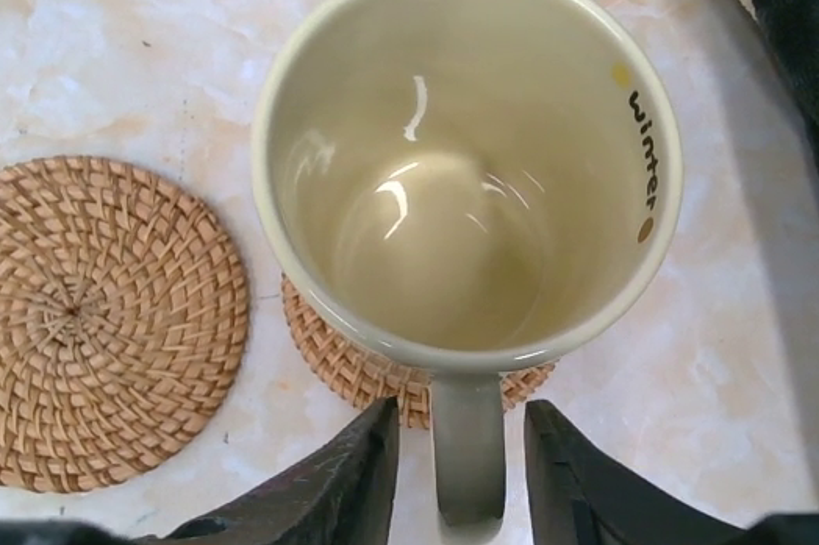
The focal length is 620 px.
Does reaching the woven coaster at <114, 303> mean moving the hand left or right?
Left.

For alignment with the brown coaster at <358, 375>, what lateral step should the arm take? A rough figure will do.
0.03m left.

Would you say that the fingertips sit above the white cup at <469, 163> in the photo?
Nope.

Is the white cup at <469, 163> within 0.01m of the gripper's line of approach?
Nope.

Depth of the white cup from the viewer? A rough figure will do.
0.17m.

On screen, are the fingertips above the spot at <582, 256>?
Nope.

